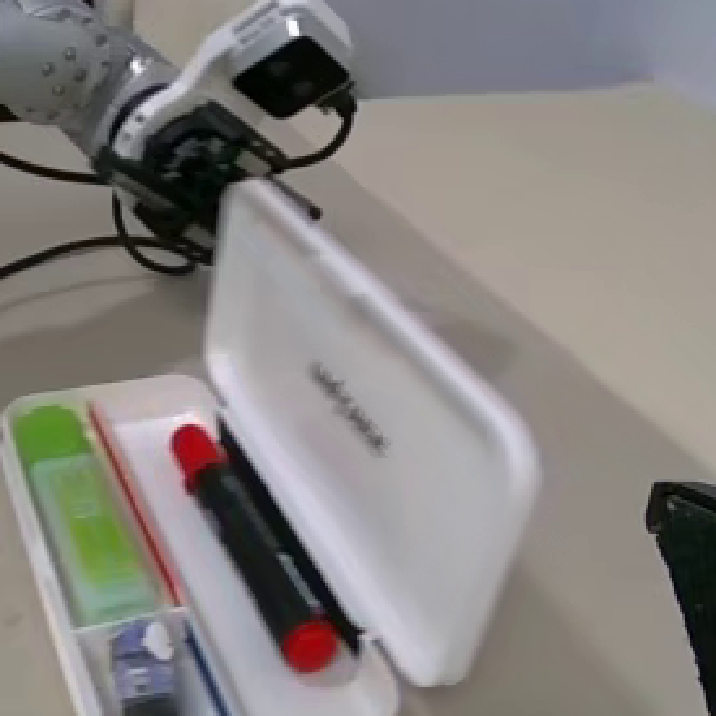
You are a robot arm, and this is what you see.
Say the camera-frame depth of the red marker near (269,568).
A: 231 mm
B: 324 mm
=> B
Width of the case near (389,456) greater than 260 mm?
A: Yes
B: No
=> B
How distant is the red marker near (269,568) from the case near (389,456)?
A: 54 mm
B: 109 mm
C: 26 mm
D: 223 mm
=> A
